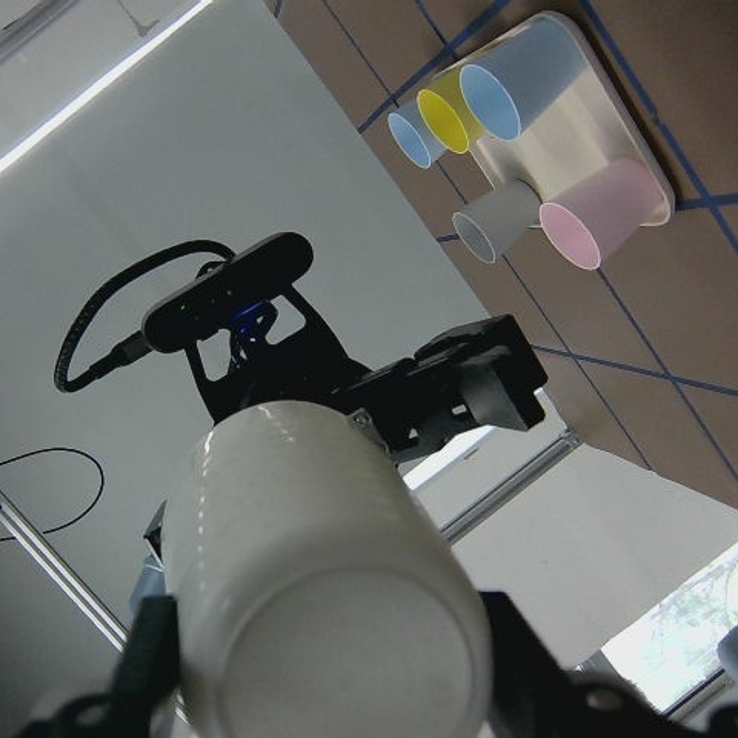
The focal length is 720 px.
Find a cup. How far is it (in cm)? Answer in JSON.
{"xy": [597, 214], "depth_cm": 61.7}
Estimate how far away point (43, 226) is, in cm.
226.5
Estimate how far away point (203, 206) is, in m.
2.309
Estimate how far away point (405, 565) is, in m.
0.133
